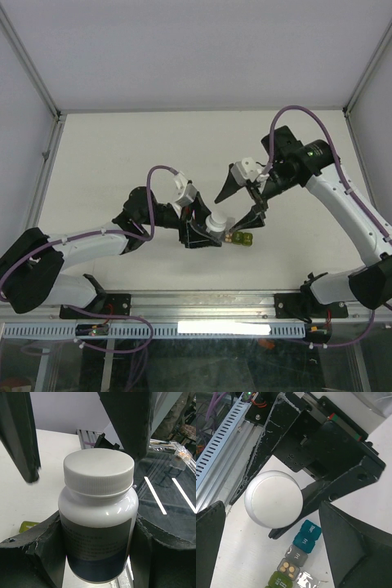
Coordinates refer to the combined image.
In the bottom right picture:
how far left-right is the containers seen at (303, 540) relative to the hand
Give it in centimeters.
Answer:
The left-right offset of the containers seen at (303, 540) with respect to the end effector is 5.9 centimeters right.
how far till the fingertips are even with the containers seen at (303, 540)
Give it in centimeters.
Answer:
The containers seen at (303, 540) lies ahead of the gripper tips, along the gripper axis, by 7.2 centimeters.
